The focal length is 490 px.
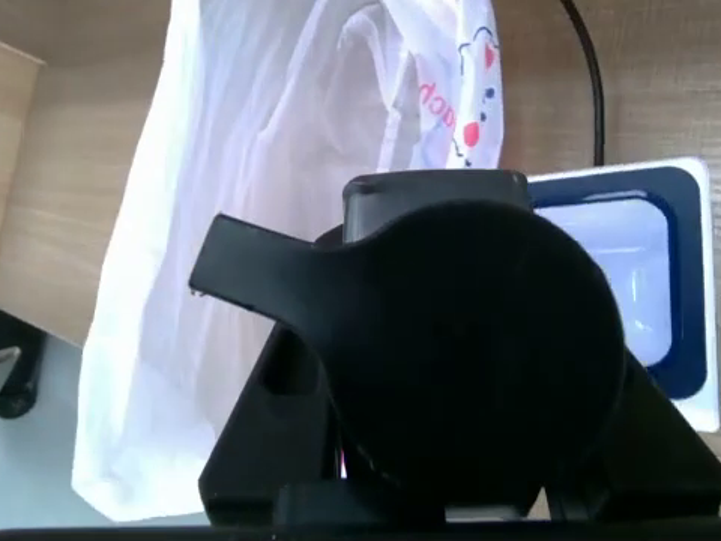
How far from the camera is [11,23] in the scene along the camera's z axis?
2.093ft

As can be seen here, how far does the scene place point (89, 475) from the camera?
0.260 m

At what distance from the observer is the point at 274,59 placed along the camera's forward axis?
0.299 m

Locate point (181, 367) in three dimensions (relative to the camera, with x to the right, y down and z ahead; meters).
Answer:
(-0.101, 0.055, 0.283)

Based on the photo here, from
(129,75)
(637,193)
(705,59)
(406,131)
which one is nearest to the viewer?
(637,193)

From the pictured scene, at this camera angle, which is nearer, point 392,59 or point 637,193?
point 637,193

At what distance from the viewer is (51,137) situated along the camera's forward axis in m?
0.667

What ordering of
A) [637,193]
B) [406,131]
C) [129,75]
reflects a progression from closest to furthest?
1. [637,193]
2. [406,131]
3. [129,75]

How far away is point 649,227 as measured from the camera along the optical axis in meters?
0.189

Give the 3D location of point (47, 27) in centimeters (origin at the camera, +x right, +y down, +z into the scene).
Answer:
(-41.5, -32.2, 66.7)

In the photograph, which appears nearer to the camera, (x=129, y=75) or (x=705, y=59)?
(x=705, y=59)

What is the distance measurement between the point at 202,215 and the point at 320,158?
0.106 m

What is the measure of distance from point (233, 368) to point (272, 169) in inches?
5.10

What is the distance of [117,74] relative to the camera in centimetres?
59.8

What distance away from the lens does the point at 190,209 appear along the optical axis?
271 mm

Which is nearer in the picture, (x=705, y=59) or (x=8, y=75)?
(x=705, y=59)

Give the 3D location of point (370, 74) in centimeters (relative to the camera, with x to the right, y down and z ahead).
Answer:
(0.7, -14.0, 35.0)

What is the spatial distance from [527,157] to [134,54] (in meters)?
0.504

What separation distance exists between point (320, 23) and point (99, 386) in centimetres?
25.1

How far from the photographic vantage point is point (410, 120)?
33.4 centimetres

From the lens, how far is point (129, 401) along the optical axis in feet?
0.870

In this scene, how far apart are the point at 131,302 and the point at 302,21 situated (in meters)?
0.195

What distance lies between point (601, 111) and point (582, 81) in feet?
0.082
